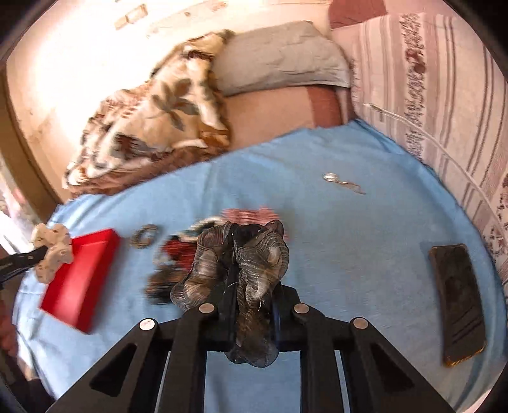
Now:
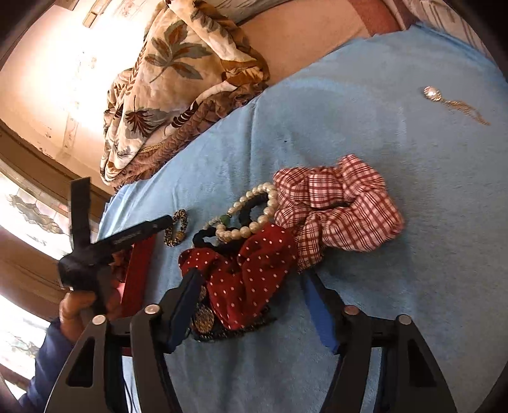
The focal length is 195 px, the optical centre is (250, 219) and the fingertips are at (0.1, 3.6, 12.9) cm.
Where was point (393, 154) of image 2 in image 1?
[293, 211]
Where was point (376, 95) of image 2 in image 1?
[295, 174]
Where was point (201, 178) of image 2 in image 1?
[165, 207]
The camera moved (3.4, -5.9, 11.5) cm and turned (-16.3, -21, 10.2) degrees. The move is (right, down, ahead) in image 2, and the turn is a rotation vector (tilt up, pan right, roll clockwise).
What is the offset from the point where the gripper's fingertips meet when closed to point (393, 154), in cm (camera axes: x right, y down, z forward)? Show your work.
In image 1: (293, 211)
Lens distortion: too large to triangulate
Estimated depth ~ 11.8 cm
Right of the camera ~ 11.3 cm
Down from the camera ~ -5.1 cm
From the fingertips = (right, down, depth) - fingertips = (11.3, -5.1, 11.8) - (0.1, 3.6, 12.9) = (11.2, -8.7, -1.1) cm
Would the fingertips close on that exact spot? no
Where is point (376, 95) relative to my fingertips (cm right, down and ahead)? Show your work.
In image 1: (295, 174)
Lens distortion: too large to triangulate
Estimated depth ~ 14.6 cm
Right of the camera ~ 13.7 cm
Down from the camera ~ -13.5 cm
From the fingertips = (right, down, depth) - fingertips = (13.7, -13.5, 14.6) - (0.1, 3.6, 12.9) = (13.6, -17.1, 1.7) cm
Would the fingertips close on that exact spot? no
